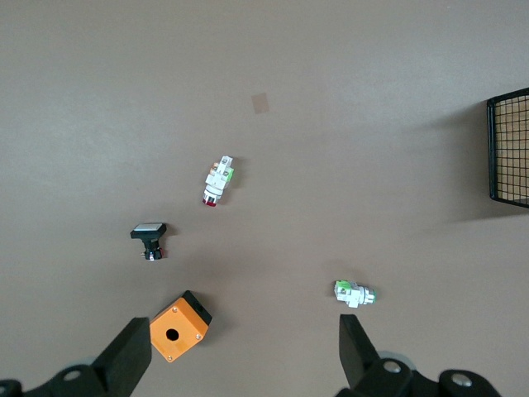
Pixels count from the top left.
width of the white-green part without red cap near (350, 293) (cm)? approx. 3.6 cm
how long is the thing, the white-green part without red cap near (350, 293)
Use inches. approx. 2.7 in
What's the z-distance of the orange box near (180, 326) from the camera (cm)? approx. 51.3 cm
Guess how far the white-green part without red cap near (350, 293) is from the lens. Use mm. approx. 511 mm
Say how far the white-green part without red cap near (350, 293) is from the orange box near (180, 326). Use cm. approx. 27.7 cm
